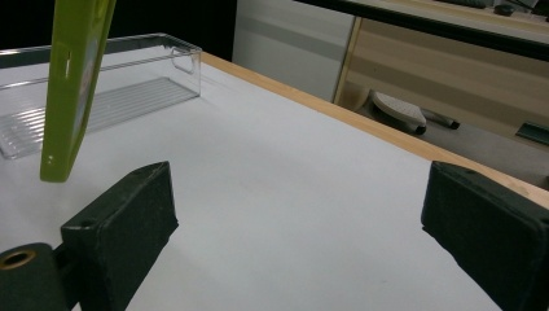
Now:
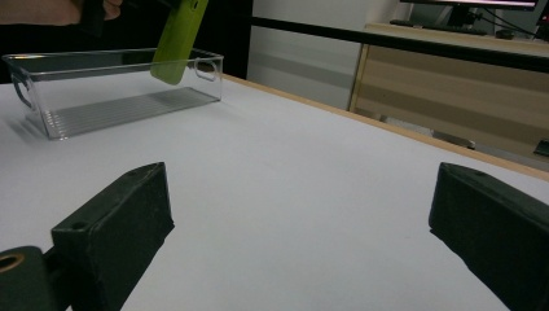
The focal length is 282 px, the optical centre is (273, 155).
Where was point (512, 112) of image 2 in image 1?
[500, 93]
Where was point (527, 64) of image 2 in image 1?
[521, 49]
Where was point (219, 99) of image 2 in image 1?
[198, 94]
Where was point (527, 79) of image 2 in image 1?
[519, 60]
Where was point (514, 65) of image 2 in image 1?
[508, 49]
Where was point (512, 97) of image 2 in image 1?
[501, 78]
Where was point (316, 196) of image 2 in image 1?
[294, 226]
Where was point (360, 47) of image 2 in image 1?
[353, 17]
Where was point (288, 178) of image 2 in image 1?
[266, 202]
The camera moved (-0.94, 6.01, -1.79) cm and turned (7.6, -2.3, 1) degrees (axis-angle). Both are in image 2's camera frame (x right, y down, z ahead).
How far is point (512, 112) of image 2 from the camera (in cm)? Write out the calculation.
Match in image 1: (500, 93)
Lens distortion: small
Without the rotation = (500, 93) rotated by (-7.6, 2.3, -1) degrees = (513, 126)
Shift in y = 126 - 112 = 14 px
Pixels from centre = 126 - 155 = -29 px
Depth = (focal length · move down - pixels from centre · move ahead) / shift = (282 · 6.01 - (-29) · (-1.79)) / 14 = (1694.82 - 51.91) / 14 = 1642.91 / 14 = 117.4 cm
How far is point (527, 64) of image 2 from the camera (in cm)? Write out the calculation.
Match in image 1: (521, 49)
Lens distortion: small
Without the rotation = (521, 49) rotated by (-7.6, 2.3, -1) degrees = (529, 83)
Shift in y = 83 - 64 = 19 px
Pixels from centre = 83 - 155 = -72 px
Depth = (focal length · move down - pixels from centre · move ahead) / shift = (282 · 6.01 - (-72) · (-1.79)) / 19 = (1694.82 - 128.88) / 19 = 1565.94 / 19 = 82.4 cm
